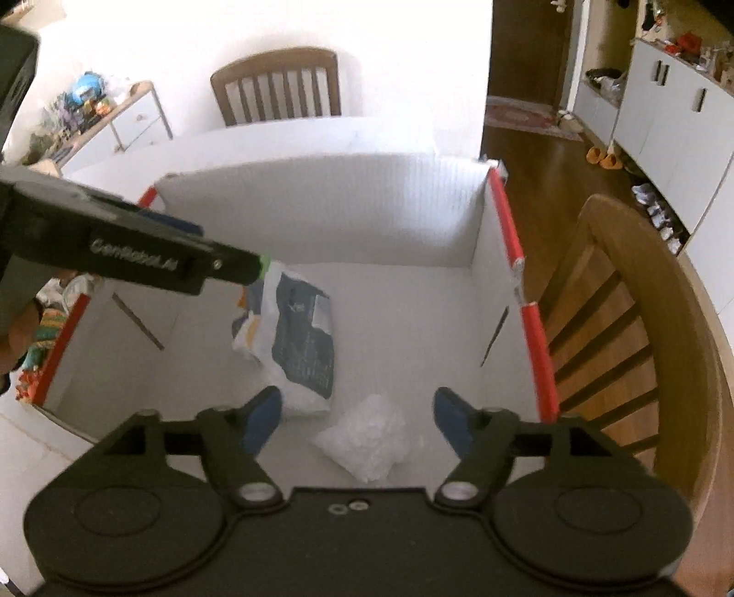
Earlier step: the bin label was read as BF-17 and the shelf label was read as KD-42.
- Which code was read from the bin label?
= The bin label was read as BF-17.
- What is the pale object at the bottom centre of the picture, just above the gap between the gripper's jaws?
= It is a crumpled, whitish, translucent piece of what looks like plastic wrap.
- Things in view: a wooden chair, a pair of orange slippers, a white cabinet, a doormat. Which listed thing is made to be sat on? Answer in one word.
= Chair
- For the packet @ column 298, row 340 and the point @ column 317, row 221, which is farther from the camera?
= point @ column 317, row 221
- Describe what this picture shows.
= A gripper is held over an open box with red-trimmed edges on a white table, with a packet and a crumpled whitish item inside it and a home interior behind.
